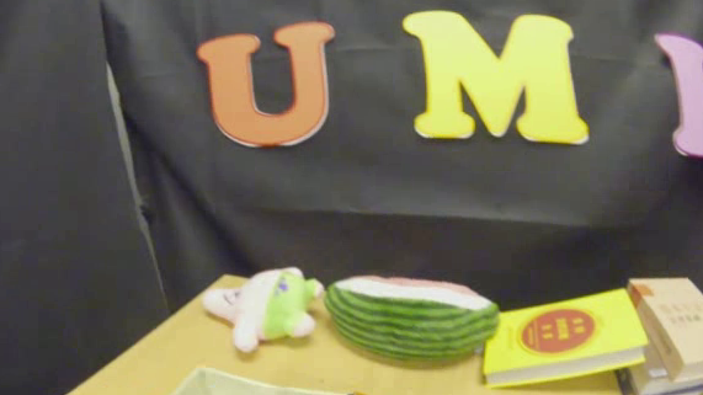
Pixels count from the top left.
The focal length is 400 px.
| depth of the plush toy located at 266,304 (millimeters) | 647 |
| depth of the watermelon-slice cushion located at 411,316 (millimeters) | 562 |
| camera-nearest of the yellow book located at 562,336 and the spot at pixel 101,257 | yellow book located at 562,336 |
| estimated depth of the spot at pixel 547,372 (millimeters) | 493 |
| the spot at pixel 560,375 z-depth (millimeters) | 484 |
| the spot at pixel 57,179 z-depth (millimeters) | 738 |
| the spot at pixel 456,46 depth (millimeters) | 713 |
